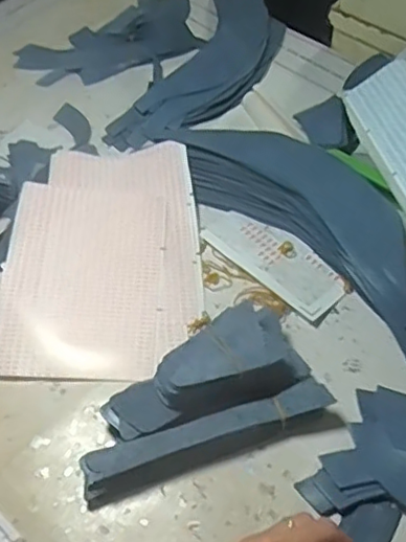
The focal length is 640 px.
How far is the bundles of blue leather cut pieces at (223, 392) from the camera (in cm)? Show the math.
Edge pixels: (83, 493), (327, 389)
True size ≈ 21.4 cm
Size in the image = √((327 − 83)² + (493 − 389)²) = 265 px
Depth = focal length × true size ÷ size in the image = 640 × 21.4 ÷ 265 = 51.7 cm
